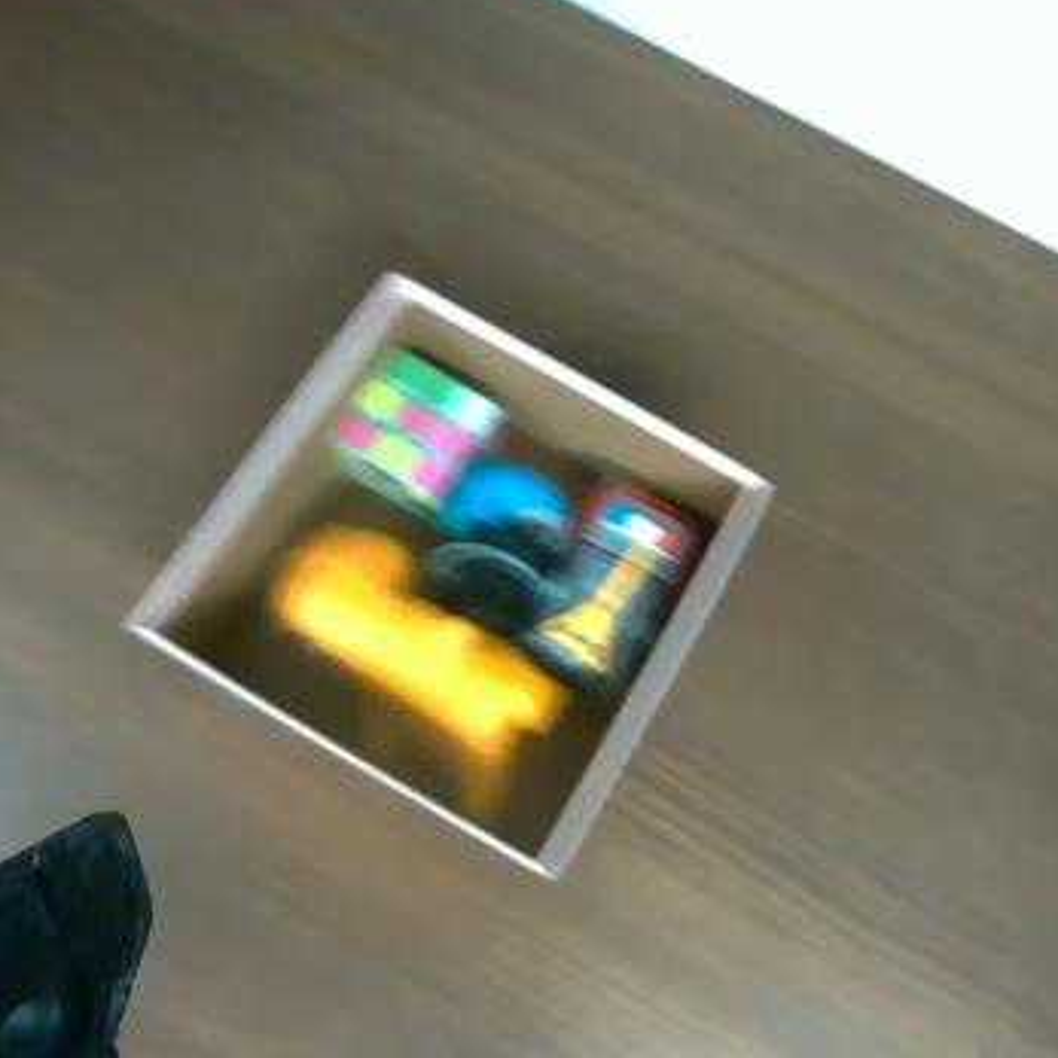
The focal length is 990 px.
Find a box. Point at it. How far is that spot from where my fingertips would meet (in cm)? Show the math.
Where the fingertips would meet: pixel (620, 869), depth ≈ 9.5 cm
Box: pixel (199, 617), depth ≈ 44.2 cm
Ahead = object depth − fingertip depth = 44.2 − 9.5 = 34.7 cm
Right of the fingertips ≈ -18.9 cm
Down from the fingertips ≈ 1.5 cm
Distance = √(ahead² + right² + down²) = √(34.7² + (-18.9)² + 1.5²) = 39.5 cm
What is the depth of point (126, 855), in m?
0.10
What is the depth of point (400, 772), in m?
0.47
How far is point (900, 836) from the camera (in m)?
0.49
